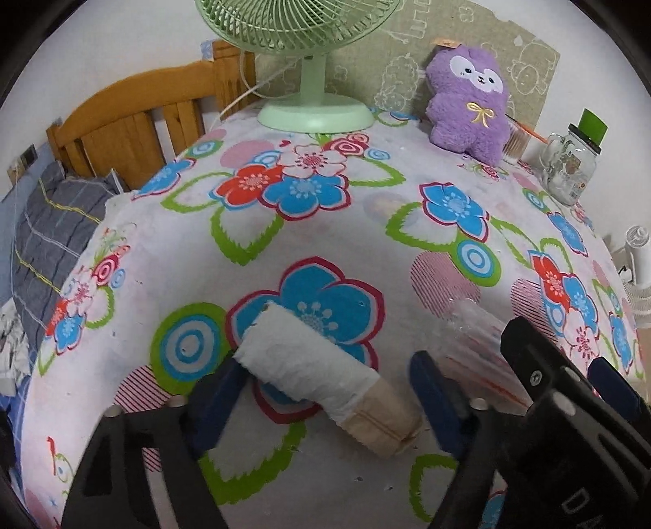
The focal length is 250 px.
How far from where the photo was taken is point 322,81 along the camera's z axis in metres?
0.270

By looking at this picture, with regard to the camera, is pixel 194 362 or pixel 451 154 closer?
pixel 194 362

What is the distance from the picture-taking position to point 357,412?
9.6 cm

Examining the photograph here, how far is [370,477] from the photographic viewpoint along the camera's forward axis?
9.1 centimetres

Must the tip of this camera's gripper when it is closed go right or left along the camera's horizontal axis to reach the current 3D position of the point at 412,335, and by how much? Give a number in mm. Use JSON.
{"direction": "right", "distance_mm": 48}

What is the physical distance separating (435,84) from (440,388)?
39.9 cm

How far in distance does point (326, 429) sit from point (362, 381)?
31 millimetres

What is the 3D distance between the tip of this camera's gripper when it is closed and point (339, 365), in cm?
2.6

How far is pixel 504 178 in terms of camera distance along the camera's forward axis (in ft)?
0.896

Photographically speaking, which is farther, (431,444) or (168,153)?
(168,153)

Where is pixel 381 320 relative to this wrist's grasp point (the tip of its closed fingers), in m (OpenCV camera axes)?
(0.031, -0.014, 0.008)

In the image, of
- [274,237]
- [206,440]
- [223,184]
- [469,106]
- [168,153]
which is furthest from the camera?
[168,153]

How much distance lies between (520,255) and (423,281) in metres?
0.122

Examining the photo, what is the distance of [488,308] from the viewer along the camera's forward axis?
147mm

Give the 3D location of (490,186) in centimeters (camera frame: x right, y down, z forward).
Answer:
(20.4, -12.2, 24.8)

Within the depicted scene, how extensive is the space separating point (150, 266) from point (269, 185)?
0.120m

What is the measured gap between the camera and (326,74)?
0.341 meters

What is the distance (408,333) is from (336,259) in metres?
0.065

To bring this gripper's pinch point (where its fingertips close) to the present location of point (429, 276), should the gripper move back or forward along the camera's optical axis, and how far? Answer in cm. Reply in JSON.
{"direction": "forward", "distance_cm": 2.8}

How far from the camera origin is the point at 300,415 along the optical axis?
0.107 metres

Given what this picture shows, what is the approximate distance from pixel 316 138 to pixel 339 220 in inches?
6.22

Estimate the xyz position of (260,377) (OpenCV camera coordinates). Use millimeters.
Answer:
(-30, 41, 103)

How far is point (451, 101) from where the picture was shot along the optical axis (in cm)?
24.8

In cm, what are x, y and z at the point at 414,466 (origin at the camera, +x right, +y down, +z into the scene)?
(4.2, 8.9, 9.4)

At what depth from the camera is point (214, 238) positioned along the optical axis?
165mm

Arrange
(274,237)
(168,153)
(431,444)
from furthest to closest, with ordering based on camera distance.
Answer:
1. (168,153)
2. (274,237)
3. (431,444)

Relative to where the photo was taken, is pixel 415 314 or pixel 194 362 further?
pixel 415 314
